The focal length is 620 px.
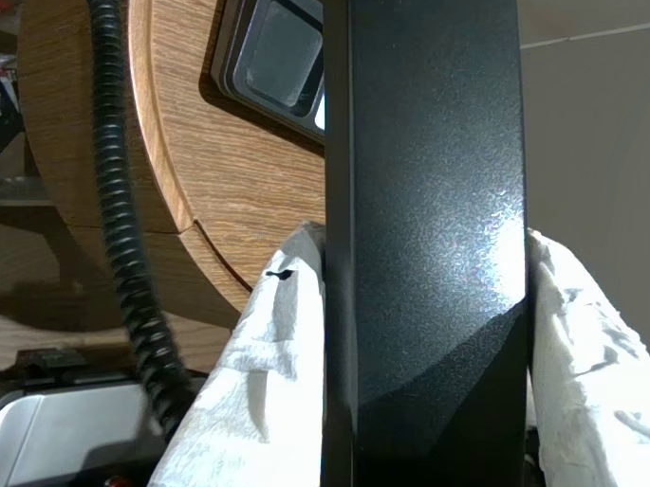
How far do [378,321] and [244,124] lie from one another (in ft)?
1.09

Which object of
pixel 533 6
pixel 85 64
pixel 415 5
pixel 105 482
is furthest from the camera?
pixel 533 6

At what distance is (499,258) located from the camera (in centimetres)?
9.4

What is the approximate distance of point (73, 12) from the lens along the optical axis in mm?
374

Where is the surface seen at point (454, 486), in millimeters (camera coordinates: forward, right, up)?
(91, 20, -38)

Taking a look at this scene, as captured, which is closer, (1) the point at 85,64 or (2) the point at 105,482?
(1) the point at 85,64

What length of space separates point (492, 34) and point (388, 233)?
0.04m

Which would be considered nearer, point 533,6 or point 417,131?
point 417,131

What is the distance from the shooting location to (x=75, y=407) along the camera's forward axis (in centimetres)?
66.7

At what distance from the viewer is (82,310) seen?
3.070 ft

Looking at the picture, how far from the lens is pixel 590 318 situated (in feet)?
0.27

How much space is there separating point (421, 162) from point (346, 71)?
1.9 centimetres

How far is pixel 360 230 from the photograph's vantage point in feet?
0.31

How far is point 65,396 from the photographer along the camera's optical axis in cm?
65.9

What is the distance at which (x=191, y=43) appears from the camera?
0.38m

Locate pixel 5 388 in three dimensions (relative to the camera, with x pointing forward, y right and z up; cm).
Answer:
(64.5, -33.0, -15.2)

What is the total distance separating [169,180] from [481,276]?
0.29 m

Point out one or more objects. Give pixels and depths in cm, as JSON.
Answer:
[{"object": "phone handset", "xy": [426, 167], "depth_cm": 9.6}]
